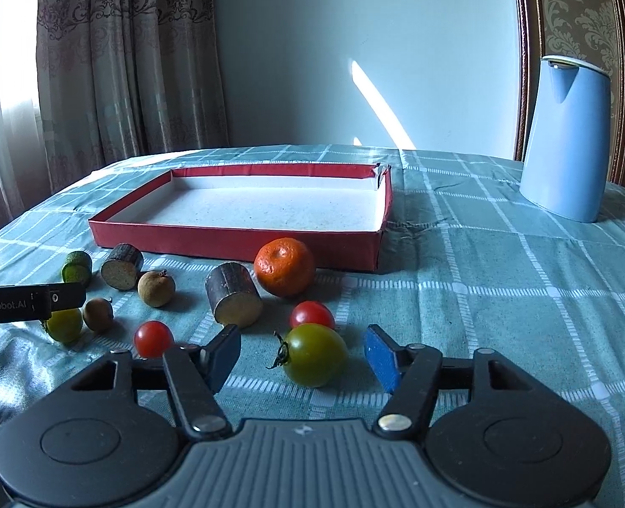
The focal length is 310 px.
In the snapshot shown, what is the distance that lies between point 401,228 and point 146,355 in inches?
10.21

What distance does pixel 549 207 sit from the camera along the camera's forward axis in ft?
1.181

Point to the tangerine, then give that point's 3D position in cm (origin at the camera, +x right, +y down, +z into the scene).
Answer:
(285, 265), at (-1.9, 0.8, 21.7)

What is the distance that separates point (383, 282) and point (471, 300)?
7.1cm

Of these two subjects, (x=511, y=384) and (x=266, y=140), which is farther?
(x=266, y=140)

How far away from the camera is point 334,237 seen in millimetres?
238

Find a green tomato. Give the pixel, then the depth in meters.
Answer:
(315,355), 0.152 meters

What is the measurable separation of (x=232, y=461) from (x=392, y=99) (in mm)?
1164

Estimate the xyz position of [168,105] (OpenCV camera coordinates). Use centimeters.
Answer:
(-57.3, -59.5, 107.3)

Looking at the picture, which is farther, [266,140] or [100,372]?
[266,140]

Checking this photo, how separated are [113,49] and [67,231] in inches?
31.37

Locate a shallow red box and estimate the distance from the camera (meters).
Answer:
(238, 244), 0.260 meters

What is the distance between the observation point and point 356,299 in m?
0.228

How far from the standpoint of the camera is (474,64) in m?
0.799

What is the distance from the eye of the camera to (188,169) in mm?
443

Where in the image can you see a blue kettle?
[565,140]

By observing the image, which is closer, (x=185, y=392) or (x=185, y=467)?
(x=185, y=467)

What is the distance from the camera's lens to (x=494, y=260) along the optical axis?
0.260 m

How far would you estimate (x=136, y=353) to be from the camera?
0.596ft

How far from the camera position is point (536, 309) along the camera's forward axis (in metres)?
0.198

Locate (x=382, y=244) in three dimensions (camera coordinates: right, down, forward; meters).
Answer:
(0.066, -0.009, 0.292)
